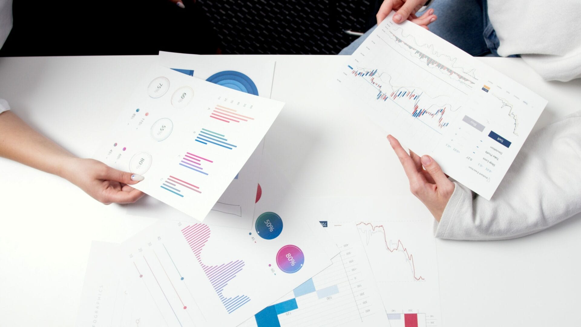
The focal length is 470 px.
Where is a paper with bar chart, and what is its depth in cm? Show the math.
Pixel: (441, 102)
Opposite edges: (358, 49), (518, 150)
Size in the image = √((518 - 358)² + (150 - 49)²) = 189 px
Physical size ≈ 29.4 cm
Depth = focal length · physical size / size in the image = 470 · 29.4 / 189 = 73.1 cm
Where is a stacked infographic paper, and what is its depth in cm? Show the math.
Pixel: (188, 138)
Opposite edges: (97, 152), (271, 124)
Size in the image = √((271 - 97)² + (152 - 124)²) = 176 px
Physical size ≈ 27.1 cm
Depth = focal length · physical size / size in the image = 470 · 27.1 / 176 = 72.4 cm
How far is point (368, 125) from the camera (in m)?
0.780
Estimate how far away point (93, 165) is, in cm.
74.4
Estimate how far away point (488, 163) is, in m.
0.706
